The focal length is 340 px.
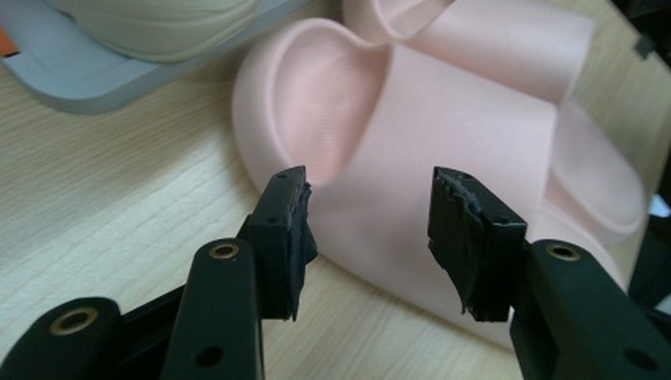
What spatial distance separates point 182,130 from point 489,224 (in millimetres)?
143

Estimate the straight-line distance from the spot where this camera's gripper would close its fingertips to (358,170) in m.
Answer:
0.027

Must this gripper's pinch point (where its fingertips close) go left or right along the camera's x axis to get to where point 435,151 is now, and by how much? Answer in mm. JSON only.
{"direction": "right", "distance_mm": 30}

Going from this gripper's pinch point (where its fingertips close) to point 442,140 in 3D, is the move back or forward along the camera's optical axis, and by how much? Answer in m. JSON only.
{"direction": "forward", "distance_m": 0.024}

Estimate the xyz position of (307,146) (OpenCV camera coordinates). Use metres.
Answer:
(-0.013, -0.021, 0.162)

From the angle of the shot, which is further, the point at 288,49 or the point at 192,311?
the point at 288,49

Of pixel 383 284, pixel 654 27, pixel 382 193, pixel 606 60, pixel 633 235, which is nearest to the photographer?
pixel 382 193

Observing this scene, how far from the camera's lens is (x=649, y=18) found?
1.351 ft

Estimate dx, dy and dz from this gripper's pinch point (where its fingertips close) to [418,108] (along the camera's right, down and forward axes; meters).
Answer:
(0.024, -0.036, 0.030)

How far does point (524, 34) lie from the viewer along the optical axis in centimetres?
17.6

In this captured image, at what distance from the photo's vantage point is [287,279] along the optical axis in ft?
0.251

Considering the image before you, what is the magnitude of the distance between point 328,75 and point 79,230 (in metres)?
0.128

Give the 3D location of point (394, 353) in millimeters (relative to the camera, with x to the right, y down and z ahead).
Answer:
(29, 80, 168)

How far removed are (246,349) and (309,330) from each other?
0.114 meters

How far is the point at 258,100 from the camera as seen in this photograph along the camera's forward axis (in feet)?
0.474

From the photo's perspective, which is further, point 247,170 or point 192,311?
point 247,170

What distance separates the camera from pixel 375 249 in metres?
0.148

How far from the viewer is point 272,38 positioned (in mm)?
154

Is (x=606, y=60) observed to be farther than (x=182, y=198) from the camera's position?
Yes

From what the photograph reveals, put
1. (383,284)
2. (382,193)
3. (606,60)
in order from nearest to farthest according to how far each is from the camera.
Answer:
(382,193), (383,284), (606,60)

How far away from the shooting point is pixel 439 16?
180mm

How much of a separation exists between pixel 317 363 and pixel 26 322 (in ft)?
0.361

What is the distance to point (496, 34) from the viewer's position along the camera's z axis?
0.177m

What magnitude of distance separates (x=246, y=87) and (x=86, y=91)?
6.5cm

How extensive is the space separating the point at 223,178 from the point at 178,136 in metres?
0.029

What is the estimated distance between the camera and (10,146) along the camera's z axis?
0.442 feet

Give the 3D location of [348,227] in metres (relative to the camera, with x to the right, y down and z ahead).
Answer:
(0.006, 0.016, 0.145)
